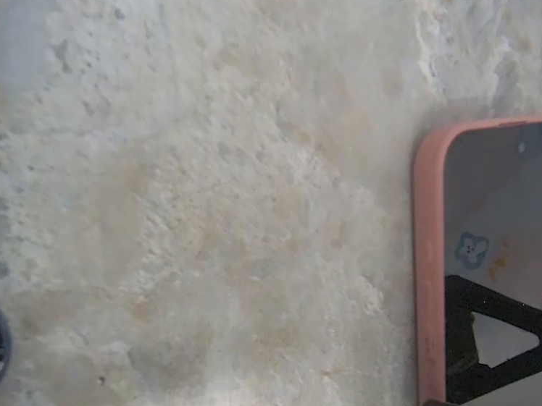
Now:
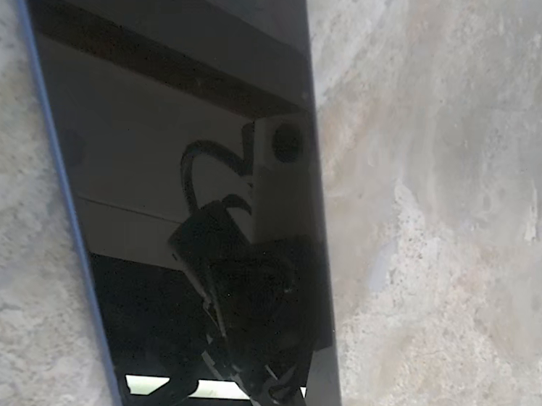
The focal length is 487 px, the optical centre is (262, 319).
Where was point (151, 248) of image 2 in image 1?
out of view
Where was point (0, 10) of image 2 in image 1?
out of view
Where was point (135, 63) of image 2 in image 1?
out of view
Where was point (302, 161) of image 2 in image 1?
out of view
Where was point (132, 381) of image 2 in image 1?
out of view
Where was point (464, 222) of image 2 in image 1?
out of view
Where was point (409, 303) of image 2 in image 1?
[124, 106]
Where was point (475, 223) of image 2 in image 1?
out of view
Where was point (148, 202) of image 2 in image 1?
out of view
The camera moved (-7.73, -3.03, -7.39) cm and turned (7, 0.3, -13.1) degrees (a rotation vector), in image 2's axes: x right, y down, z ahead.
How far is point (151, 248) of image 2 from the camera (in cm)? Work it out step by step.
Match in image 1: out of view, so can't triangulate
Estimated depth ≈ 12.2 cm
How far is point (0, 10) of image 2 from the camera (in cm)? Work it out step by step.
Match in image 1: out of view, so can't triangulate
Estimated depth ≈ 10.6 cm
